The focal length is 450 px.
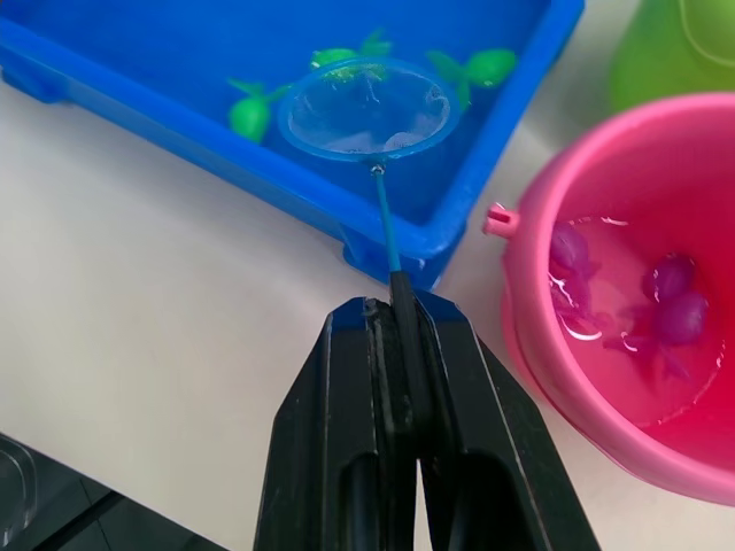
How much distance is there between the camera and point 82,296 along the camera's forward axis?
0.755 feet

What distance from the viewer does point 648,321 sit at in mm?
196

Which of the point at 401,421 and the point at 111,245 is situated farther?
the point at 111,245

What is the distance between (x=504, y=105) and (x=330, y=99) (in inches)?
2.98

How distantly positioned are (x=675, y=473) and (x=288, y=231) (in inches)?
7.14

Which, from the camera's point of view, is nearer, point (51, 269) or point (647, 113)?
point (647, 113)

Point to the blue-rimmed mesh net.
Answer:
[368, 109]

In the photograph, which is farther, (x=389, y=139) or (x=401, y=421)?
(x=389, y=139)

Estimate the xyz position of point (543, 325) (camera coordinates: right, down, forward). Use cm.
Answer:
(4.7, 1.4, 12.0)

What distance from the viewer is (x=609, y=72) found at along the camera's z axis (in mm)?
228

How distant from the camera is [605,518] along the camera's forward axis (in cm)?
18.9

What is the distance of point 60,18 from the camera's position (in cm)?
26.7

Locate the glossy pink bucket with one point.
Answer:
(643,460)

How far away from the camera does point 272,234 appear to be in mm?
230

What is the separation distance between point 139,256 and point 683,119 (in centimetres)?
24.0

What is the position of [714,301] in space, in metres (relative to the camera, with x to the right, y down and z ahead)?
(0.149, 0.013, 0.191)

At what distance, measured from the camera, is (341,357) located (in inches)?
2.64

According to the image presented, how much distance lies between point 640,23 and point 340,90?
0.132m

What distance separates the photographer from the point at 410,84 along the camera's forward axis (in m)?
0.198
